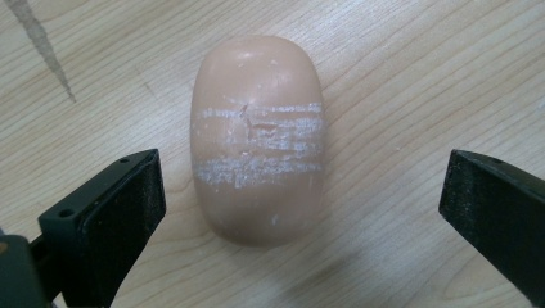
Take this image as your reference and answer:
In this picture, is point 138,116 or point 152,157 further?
point 138,116

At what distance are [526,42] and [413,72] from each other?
0.05 m

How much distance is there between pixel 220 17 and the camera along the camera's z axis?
0.13 metres

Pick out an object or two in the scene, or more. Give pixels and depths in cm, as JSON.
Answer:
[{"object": "light wooden tabletop", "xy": [411, 77], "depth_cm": 13.2}, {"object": "peach-coloured oval soap bar", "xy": [257, 137], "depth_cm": 10.7}]

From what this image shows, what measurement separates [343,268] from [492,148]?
0.09 m

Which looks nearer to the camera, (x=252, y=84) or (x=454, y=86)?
(x=252, y=84)

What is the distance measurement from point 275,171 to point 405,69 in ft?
0.27

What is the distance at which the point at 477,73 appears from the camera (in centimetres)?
13.1

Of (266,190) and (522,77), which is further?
(522,77)

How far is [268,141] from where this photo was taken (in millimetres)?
107

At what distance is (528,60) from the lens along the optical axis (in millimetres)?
129

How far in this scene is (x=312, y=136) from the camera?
0.11 metres

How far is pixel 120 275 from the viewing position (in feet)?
0.22

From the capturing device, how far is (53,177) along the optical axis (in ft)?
0.46

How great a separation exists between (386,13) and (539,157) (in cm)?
10.1

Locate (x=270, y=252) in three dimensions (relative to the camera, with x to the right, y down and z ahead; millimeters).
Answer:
(-1, 49, 141)

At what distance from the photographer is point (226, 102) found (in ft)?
0.35

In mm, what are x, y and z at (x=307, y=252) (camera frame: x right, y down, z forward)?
(18, 49, 140)
